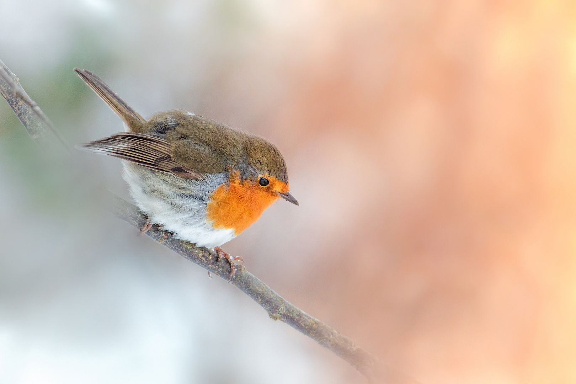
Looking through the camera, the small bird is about 218 millimetres away.
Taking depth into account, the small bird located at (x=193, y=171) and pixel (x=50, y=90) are 70 millimetres apart.
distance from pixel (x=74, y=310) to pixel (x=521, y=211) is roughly 257 millimetres
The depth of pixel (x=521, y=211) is 280 millimetres.
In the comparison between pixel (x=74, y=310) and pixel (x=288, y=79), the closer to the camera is pixel (x=74, y=310).
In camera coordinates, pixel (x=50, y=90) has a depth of 194 millimetres.
